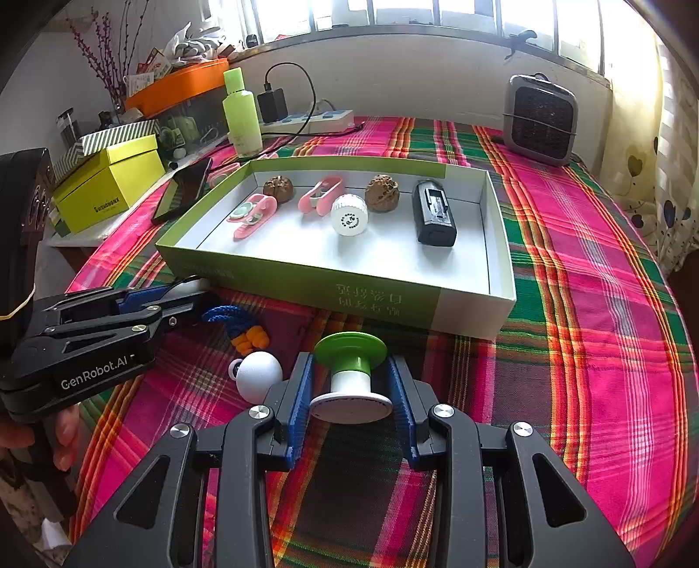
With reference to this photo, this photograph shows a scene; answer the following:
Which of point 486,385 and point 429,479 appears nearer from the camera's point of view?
point 429,479

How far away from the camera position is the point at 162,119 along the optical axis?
1.381 ft

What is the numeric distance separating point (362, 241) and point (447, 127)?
0.368 m

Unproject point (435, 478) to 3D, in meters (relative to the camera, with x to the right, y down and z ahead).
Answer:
(0.039, 0.081, 0.093)

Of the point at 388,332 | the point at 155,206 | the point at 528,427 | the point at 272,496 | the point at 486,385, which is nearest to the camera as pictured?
the point at 528,427

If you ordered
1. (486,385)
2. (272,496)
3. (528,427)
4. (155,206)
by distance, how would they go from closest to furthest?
(528,427) → (272,496) → (486,385) → (155,206)

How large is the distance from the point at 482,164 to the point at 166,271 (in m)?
0.370

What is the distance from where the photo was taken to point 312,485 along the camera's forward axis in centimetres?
9.7

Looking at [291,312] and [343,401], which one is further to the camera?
[291,312]

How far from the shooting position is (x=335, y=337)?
4.42 inches

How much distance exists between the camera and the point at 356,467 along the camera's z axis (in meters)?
0.101

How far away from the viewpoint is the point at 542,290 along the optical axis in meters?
0.148

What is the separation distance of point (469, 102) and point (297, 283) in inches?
22.89

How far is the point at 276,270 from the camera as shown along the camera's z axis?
0.142 metres

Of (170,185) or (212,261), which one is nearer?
(212,261)

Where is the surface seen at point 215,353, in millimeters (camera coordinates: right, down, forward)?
(-81, 36, 148)

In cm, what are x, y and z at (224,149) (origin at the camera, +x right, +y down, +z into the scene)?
(-24.9, -29.2, 44.8)

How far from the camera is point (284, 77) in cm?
48.5

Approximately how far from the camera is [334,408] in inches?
4.04

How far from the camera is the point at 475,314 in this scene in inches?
4.74

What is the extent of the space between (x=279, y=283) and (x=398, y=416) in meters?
0.097

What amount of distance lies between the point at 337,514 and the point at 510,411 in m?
0.094

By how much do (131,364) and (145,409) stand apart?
7.2 centimetres
